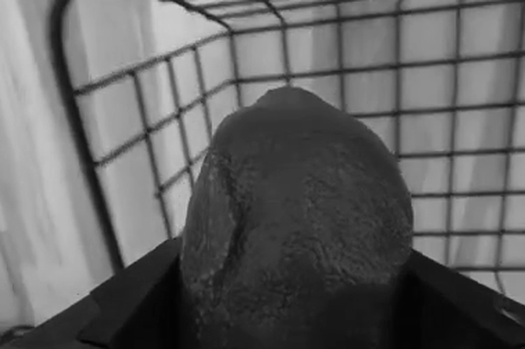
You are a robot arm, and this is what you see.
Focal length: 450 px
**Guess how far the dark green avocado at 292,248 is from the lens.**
0.080 metres.

